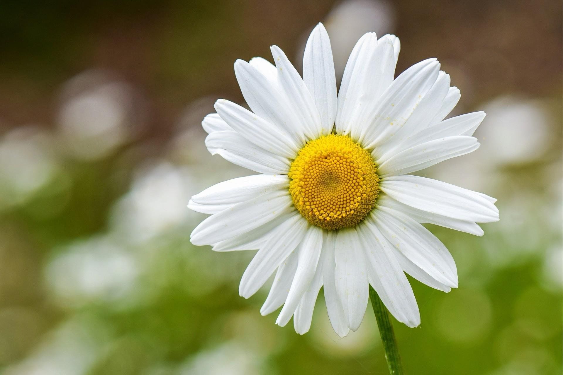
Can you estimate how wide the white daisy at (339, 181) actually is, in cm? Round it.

5 cm

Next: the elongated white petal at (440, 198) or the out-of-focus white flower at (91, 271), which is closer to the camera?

The elongated white petal

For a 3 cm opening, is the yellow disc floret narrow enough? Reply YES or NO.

YES

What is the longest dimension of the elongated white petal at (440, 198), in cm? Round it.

2 cm

